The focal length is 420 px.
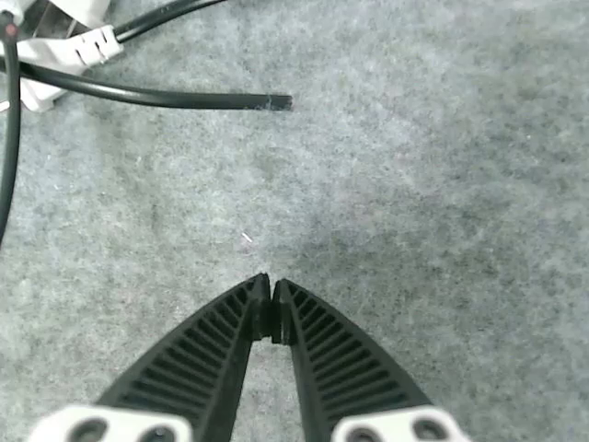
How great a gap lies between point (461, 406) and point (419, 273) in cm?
4.4

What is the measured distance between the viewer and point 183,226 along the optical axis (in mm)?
155

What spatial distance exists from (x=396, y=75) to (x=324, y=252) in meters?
0.068

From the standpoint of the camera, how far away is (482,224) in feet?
0.463

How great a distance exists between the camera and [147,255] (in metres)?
0.155

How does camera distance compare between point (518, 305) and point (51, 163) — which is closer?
point (518, 305)

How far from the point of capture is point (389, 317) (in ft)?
0.465

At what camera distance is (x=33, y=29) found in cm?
15.9

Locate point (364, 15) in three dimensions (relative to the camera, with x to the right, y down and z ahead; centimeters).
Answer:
(2.8, -7.4, 15.4)

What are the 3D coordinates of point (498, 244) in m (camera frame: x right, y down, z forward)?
(0.070, 0.010, 0.140)

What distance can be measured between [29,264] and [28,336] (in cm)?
2.7

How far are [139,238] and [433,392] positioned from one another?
0.380ft

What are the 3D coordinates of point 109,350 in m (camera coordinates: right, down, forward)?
(-0.066, 0.049, 0.153)

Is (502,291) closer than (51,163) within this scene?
Yes

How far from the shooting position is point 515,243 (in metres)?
0.139

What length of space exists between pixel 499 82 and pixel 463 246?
58mm

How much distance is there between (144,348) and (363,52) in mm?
134

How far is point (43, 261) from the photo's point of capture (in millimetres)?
160

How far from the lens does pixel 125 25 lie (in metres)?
0.163

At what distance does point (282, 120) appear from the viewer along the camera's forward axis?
0.506 ft
